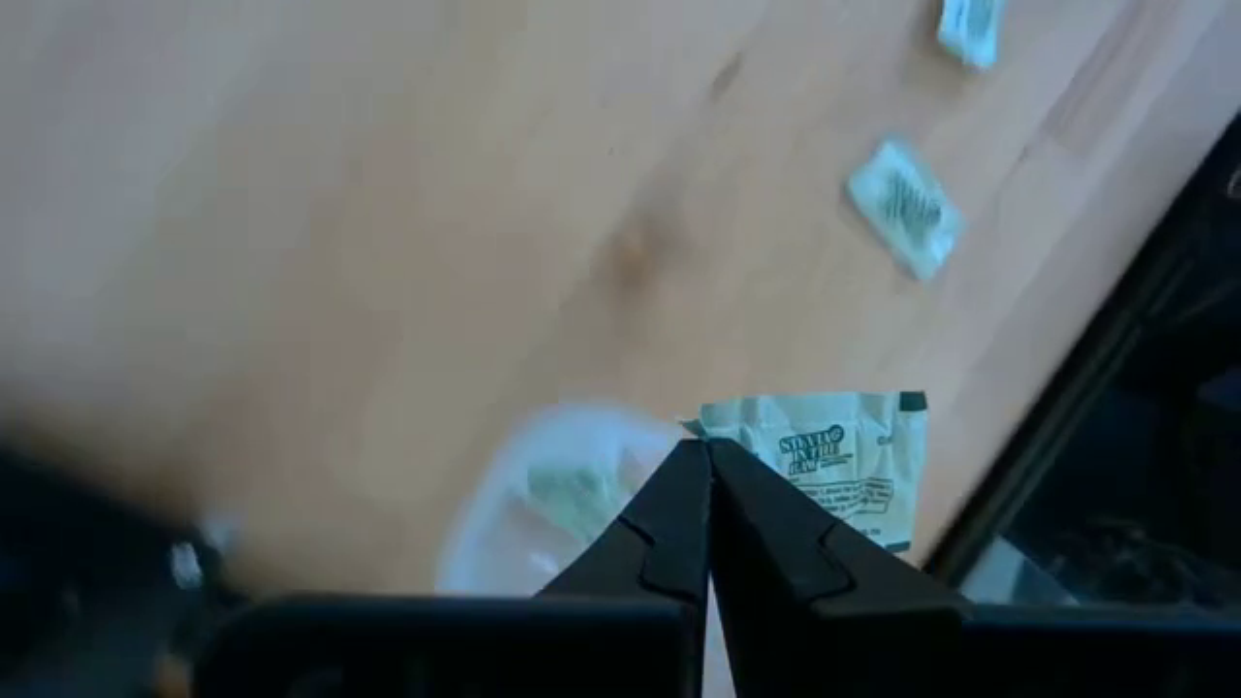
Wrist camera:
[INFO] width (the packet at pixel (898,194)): 3.7 cm
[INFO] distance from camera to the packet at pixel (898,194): 28.7 cm
